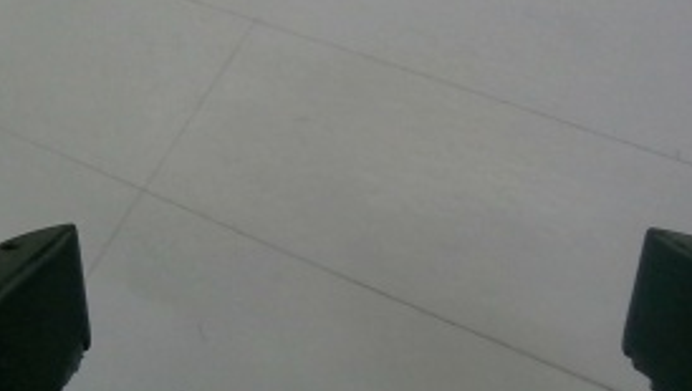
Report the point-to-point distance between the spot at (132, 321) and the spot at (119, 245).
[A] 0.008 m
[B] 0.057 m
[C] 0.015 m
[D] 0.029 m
D
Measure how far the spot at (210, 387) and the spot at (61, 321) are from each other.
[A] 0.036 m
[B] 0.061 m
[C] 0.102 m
C
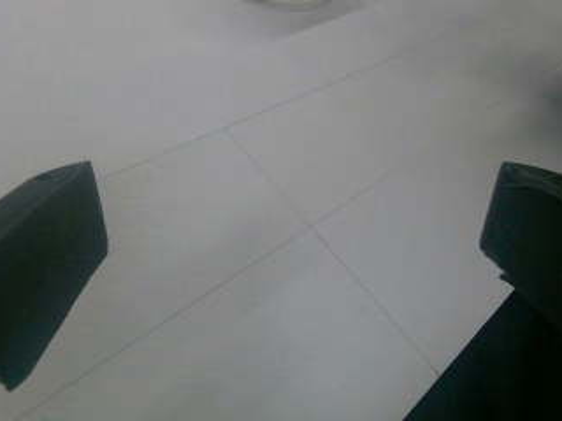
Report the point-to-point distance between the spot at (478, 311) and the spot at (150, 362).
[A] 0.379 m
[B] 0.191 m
B
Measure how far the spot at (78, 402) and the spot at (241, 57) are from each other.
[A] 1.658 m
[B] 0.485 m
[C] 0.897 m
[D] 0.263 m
D
